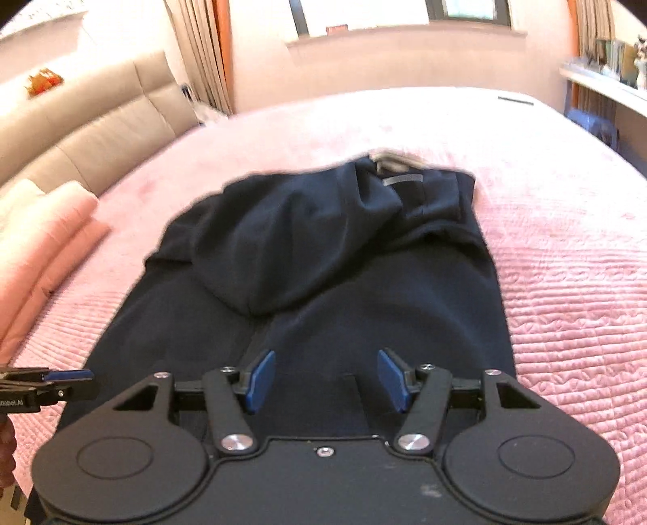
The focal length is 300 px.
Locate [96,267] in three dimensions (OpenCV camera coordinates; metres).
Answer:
(-0.526, -0.030, 0.536)

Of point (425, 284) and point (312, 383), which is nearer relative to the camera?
point (312, 383)

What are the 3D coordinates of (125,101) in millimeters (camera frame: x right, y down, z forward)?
(-1037, -931, 1079)

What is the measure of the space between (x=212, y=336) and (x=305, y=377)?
121mm

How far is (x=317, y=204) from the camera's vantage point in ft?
1.219

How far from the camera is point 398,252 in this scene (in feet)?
1.096

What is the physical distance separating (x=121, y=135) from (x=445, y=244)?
58.57 inches

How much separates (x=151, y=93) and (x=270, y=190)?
1512 millimetres

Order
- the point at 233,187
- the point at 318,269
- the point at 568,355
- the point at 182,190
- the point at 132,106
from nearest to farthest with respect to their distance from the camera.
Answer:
the point at 568,355 < the point at 318,269 < the point at 233,187 < the point at 182,190 < the point at 132,106

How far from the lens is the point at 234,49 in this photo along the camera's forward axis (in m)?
1.598

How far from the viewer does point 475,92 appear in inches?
38.96

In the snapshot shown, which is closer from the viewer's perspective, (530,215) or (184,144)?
(530,215)

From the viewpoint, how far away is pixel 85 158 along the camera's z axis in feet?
2.923

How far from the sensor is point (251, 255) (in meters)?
0.324

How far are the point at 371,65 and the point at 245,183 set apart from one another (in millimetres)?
1757

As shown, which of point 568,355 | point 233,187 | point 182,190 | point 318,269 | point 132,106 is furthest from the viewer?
point 132,106

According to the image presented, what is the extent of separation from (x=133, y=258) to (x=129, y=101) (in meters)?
1.248

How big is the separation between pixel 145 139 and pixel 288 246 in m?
1.404

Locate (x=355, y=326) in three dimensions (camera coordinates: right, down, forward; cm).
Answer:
(2.8, 4.2, 27.2)

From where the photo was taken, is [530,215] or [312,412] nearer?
[312,412]

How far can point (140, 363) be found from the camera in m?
0.288

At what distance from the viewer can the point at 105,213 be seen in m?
0.817

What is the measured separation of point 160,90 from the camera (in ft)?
4.143
